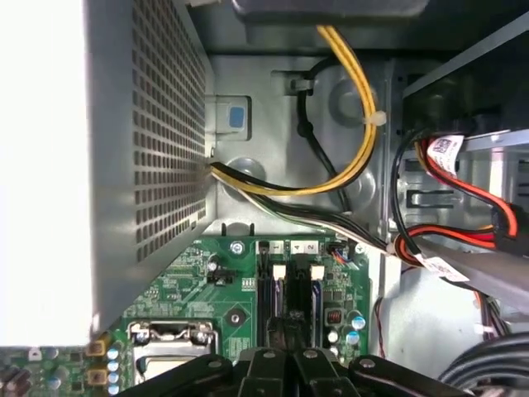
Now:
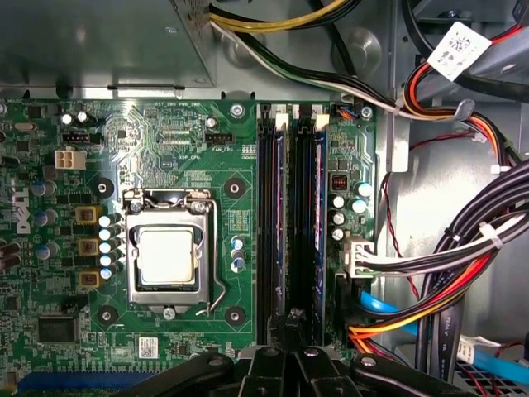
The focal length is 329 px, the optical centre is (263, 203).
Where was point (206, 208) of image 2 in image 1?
[208, 339]
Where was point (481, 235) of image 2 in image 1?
out of view
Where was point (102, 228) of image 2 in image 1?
[110, 360]
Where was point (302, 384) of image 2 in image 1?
on the gripper
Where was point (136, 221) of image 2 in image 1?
[143, 352]
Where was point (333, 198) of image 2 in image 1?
[328, 332]
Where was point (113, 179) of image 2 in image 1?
hidden
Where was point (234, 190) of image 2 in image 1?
[235, 320]
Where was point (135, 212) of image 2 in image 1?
[142, 342]
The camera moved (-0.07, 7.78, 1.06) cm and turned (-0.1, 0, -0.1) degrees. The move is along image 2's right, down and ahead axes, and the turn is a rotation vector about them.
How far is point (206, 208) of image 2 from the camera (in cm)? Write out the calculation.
In image 1: (208, 339)
Lens distortion: small
Corrected for the turn = (208, 339) rotated by (0.1, 0, 0.1) degrees = (208, 338)
Disparity in y = 338 - 208 = 130 px
Pixels from centre = 338 - 203 = 135 px
Depth = (focal length · move down - pixels from centre · move ahead) / disparity = (329 · 7.78 - 135 · 1.06) / 130 = (2559.62 - 143.1) / 130 = 2416.52 / 130 = 18.6 cm
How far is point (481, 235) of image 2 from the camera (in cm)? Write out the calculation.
In image 1: out of view, so can't triangulate
Depth ≈ 14.1 cm
